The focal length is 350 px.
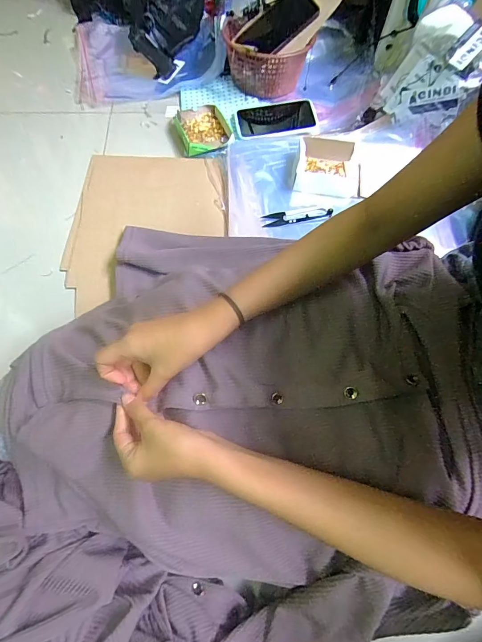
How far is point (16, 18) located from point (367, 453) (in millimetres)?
1253

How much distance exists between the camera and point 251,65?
27.38 inches

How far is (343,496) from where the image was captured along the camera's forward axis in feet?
0.859

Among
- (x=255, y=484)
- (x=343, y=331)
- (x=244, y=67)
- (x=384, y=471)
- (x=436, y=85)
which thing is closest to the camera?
(x=255, y=484)

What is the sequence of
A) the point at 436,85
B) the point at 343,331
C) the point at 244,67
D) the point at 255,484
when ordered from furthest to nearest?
the point at 244,67
the point at 436,85
the point at 343,331
the point at 255,484

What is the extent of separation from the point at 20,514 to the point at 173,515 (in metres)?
0.178

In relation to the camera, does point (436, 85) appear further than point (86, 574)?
Yes

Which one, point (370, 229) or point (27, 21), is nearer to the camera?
point (370, 229)

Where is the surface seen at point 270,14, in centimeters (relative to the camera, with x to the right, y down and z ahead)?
(6.0, -62.8, 71.2)

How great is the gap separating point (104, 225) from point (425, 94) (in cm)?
61.4

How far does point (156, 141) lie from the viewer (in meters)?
0.776

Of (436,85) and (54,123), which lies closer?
(436,85)

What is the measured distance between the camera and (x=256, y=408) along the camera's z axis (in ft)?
1.140

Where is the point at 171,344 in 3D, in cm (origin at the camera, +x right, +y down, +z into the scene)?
(-6.4, 2.2, 32.0)

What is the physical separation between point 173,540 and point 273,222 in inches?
18.70

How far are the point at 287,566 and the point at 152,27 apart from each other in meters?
0.989

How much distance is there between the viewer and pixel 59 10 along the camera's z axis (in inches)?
35.31

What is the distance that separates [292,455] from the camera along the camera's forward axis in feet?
1.141

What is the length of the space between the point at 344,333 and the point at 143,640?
35.8 cm

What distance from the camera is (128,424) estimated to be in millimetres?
336

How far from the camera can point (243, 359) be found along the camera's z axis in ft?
1.197

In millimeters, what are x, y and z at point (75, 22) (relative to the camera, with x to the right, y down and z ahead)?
(-430, -778, 904)

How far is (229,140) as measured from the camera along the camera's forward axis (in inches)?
27.29
